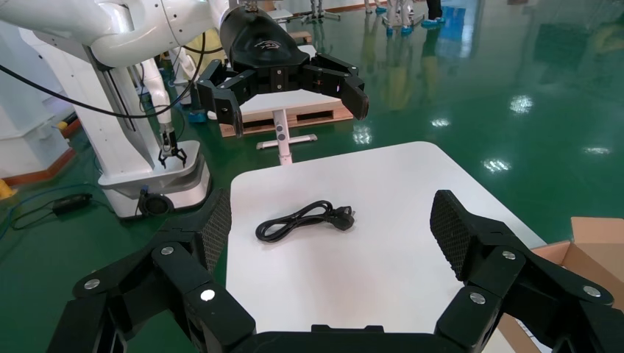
- The surface at column 400, row 180 is how far from the camera (millimeters)? A rough figure will do.
- 774 mm
- Depth comparison between the surface at column 215, row 301 and the surface at column 390, row 216: which is farther?
- the surface at column 390, row 216
- What's the distance from my viewpoint to the surface at column 371, row 193 (millimeters)? A rough figure will do.
- 735 mm
- Camera distance of the surface at column 100, row 289 (millimeters)? A rough figure will do.
- 84 mm
